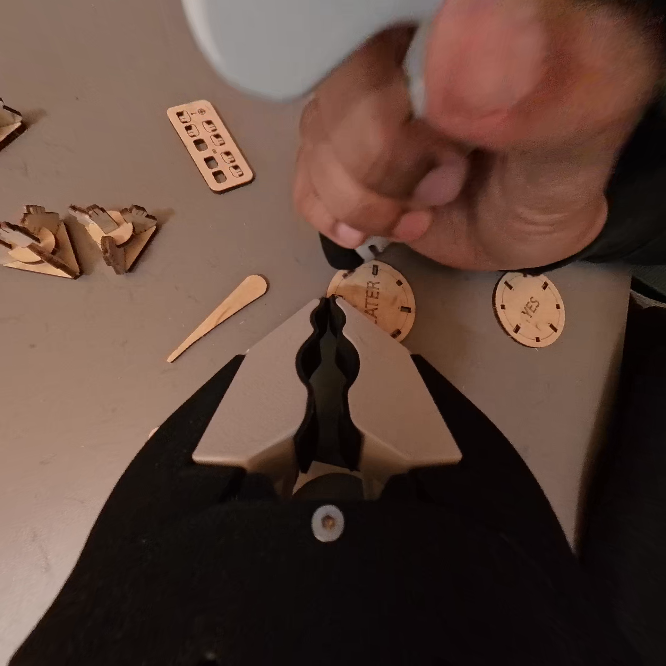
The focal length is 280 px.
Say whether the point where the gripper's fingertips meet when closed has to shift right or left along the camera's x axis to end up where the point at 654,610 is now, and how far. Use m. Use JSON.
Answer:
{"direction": "right", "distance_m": 0.150}

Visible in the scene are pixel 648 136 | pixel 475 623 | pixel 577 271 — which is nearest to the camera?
pixel 475 623

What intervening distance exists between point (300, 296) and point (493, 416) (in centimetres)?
13.2

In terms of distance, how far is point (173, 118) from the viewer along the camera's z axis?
0.151 metres

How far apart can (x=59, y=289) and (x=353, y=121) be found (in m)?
0.147

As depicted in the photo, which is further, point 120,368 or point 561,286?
point 561,286

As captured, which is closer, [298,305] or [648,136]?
[648,136]

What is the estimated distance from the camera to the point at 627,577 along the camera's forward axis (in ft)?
0.460

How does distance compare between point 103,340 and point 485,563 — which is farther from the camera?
point 103,340

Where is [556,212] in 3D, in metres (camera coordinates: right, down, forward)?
(0.065, -0.035, 0.081)

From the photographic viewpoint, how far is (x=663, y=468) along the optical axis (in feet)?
0.469

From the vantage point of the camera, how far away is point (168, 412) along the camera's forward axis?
0.421 feet

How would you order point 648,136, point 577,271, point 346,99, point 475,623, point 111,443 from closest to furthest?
point 475,623 → point 346,99 → point 648,136 → point 111,443 → point 577,271

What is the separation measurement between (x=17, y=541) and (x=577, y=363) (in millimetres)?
300

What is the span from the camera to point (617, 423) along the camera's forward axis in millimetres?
179

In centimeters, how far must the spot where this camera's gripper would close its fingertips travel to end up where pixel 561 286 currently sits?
16.3

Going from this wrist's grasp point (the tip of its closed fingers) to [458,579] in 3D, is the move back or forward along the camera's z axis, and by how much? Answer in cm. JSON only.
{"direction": "back", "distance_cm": 10.9}

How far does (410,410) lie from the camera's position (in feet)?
0.253

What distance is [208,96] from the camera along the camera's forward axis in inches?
6.34

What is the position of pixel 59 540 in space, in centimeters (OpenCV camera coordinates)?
(-10.9, 8.3, 11.2)

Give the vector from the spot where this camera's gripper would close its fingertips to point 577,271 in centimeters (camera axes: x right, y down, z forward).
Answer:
(17.4, -2.9, 4.6)

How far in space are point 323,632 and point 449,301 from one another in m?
0.163

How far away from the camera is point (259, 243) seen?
0.500 feet

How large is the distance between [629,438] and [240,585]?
22.6 centimetres

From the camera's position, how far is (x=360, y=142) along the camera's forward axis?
65 millimetres

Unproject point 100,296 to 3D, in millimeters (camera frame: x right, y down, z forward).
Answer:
(-109, -17, 131)

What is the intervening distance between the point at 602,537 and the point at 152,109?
339mm
